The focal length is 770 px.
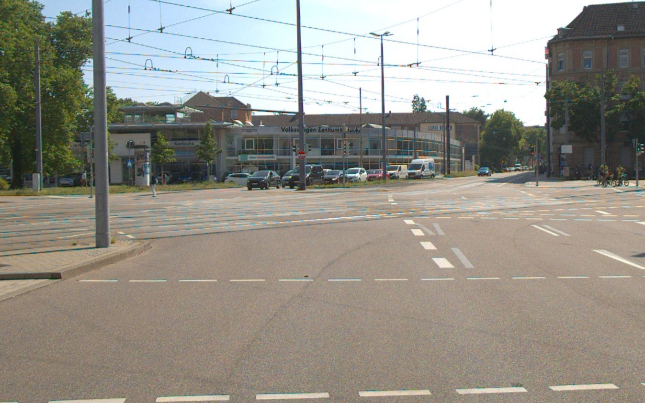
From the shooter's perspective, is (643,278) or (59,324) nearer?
(59,324)

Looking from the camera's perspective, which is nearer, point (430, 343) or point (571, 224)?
point (430, 343)

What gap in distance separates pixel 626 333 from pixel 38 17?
79650mm

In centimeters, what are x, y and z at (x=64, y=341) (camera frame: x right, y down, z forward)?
(-233, 120, 718)

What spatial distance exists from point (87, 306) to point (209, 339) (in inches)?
97.2

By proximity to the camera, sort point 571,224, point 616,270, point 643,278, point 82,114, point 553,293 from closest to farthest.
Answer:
point 553,293
point 643,278
point 616,270
point 571,224
point 82,114

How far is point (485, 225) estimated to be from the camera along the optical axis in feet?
68.8

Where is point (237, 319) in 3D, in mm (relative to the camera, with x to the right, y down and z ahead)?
(-888, 1176, 8191)

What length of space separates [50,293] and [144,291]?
3.72 ft

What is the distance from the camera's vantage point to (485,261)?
43.9ft

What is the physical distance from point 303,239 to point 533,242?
5.08 metres

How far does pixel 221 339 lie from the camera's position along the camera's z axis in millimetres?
7233

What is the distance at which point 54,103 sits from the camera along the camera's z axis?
263ft

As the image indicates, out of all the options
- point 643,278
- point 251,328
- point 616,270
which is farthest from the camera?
point 616,270

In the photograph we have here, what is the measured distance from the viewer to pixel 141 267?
12601 millimetres

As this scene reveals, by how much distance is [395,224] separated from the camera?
69.2ft

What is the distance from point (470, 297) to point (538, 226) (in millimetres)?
11864

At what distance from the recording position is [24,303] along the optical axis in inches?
364

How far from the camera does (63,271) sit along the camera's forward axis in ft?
36.7

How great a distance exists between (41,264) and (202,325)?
496cm

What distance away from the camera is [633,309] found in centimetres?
867

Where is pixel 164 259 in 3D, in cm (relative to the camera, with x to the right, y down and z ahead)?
(-274, 97, 1372)

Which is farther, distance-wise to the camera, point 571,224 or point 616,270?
point 571,224
